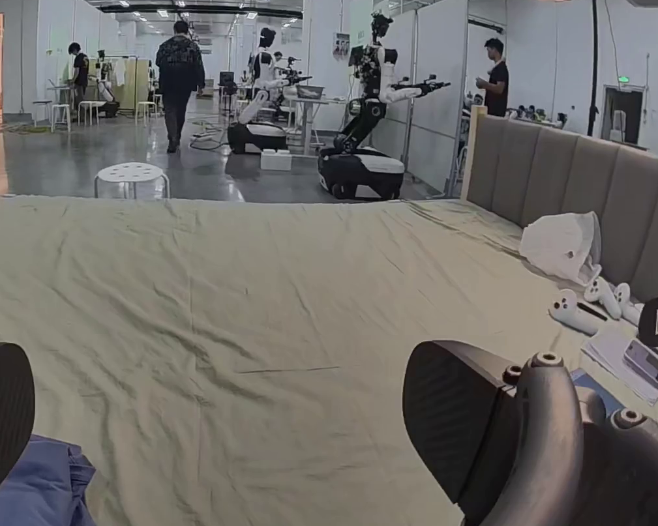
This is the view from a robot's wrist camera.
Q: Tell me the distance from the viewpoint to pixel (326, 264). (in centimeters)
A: Depth: 87.4 cm.
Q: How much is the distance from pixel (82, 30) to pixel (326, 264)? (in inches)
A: ~299.6 in
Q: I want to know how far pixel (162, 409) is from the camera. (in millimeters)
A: Estimated at 431 mm.
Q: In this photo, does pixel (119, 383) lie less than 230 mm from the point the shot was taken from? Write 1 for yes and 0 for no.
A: 0
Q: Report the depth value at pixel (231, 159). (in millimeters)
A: The camera is 3974 mm from pixel (231, 159).
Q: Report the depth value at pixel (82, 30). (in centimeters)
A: It's roughly 496.9 cm from the lens.
